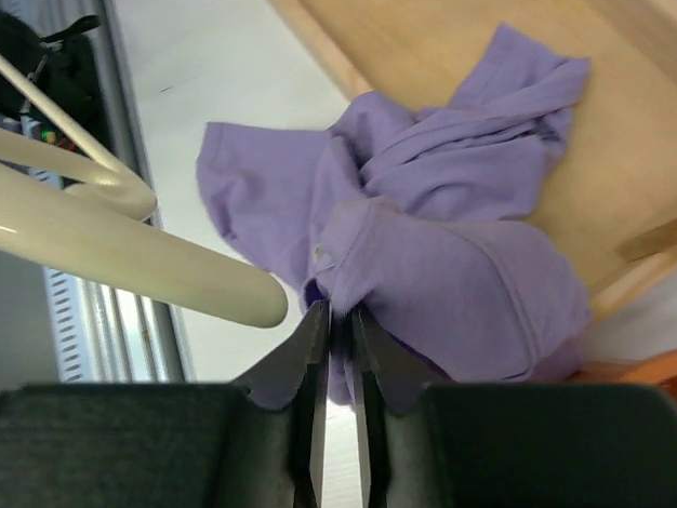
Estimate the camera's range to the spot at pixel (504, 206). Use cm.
Approximately 31.0 centimetres.
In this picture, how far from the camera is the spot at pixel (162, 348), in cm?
Close to 44.2 centimetres.
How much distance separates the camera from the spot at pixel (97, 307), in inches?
The depth is 18.4 inches.
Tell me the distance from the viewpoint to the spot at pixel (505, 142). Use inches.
12.1 inches.
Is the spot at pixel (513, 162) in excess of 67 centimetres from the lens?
No.
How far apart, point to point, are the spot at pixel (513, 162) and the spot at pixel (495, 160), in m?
My estimate is 0.013 metres.
